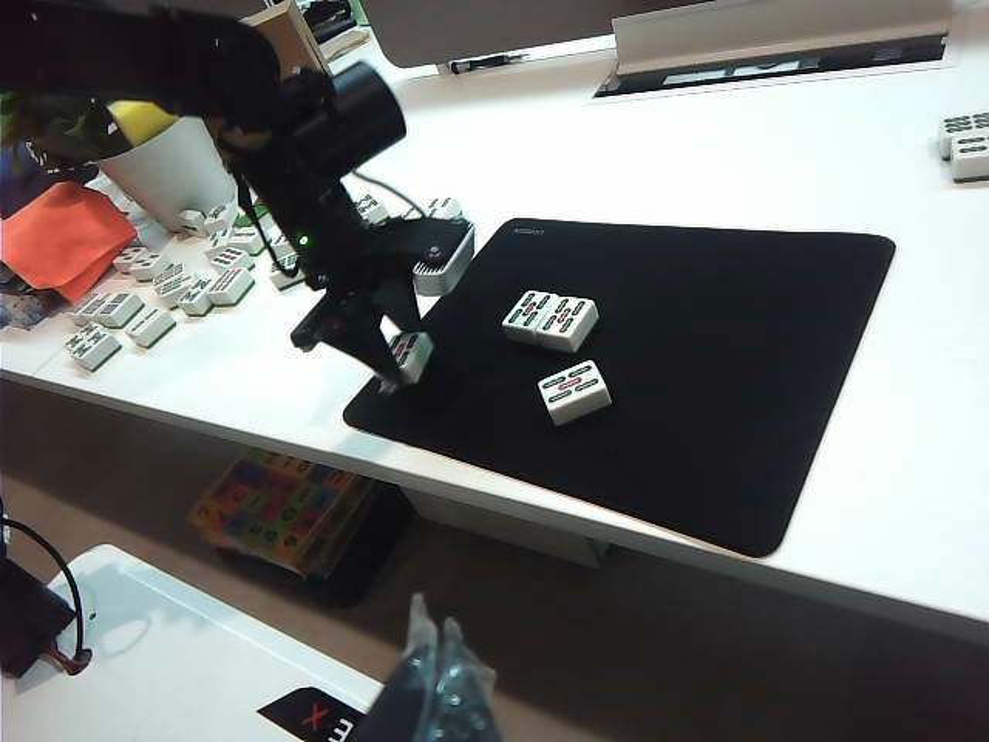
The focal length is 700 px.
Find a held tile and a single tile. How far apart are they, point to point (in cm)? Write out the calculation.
Held tile: at (408, 354), depth ~ 57.3 cm
Single tile: at (574, 391), depth ~ 49.4 cm
Gap in the image plane ~ 13.0 cm
Depth gap = 57.3 - 49.4 = 7.9 cm
Total distance = sqrt(gap in the image plane**2 + depth gap**2) = sqrt(13.0**2 + 7.9**2) = 15.2 cm
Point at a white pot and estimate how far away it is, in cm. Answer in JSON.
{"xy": [170, 167], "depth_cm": 98.1}
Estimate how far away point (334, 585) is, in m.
1.32
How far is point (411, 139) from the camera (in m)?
0.98
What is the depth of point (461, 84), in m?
1.07
